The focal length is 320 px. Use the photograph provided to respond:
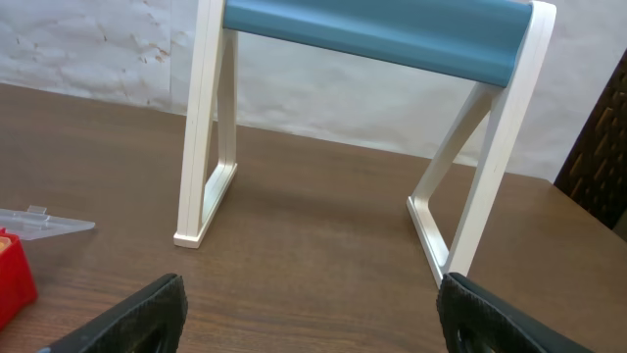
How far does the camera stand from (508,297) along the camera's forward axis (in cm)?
35.8

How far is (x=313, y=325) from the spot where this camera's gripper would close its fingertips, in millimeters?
209

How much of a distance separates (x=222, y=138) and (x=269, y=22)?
0.195 m

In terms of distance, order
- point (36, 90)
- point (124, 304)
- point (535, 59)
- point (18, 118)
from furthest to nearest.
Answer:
1. point (36, 90)
2. point (18, 118)
3. point (535, 59)
4. point (124, 304)

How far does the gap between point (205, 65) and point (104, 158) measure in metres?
0.261

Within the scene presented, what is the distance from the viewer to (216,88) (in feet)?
0.978

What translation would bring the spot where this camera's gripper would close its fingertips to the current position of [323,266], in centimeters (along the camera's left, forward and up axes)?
(-1.3, 24.8, -6.4)

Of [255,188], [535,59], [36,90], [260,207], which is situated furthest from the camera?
[36,90]

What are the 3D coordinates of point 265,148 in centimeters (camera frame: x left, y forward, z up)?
(8.0, 56.2, 5.4)

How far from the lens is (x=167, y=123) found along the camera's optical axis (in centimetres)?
57.0

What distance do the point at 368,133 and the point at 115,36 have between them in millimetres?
489

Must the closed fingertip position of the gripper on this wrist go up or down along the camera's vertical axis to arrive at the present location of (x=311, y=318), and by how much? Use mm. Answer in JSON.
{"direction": "down", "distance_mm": 95}

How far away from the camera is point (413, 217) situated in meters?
0.446

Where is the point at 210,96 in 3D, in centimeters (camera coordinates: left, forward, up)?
(9.2, 29.1, 7.5)

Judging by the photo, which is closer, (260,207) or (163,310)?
(163,310)

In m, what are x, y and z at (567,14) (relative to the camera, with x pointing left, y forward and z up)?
(-0.442, 0.551, 0.285)

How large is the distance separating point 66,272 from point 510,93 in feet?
1.369

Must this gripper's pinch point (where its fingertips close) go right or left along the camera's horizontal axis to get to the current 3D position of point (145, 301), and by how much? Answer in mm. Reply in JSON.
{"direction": "left", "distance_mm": 41}

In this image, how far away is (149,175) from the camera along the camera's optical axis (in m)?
0.428

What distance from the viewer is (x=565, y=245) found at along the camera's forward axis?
47.5 centimetres

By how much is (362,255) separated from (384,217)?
9.4 centimetres

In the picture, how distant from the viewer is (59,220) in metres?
0.323

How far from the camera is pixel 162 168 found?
44.7cm

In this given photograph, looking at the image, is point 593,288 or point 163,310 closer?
point 163,310

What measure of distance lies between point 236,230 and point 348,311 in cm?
15.2

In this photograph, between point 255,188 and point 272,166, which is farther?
point 272,166

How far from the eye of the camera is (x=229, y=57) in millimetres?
334
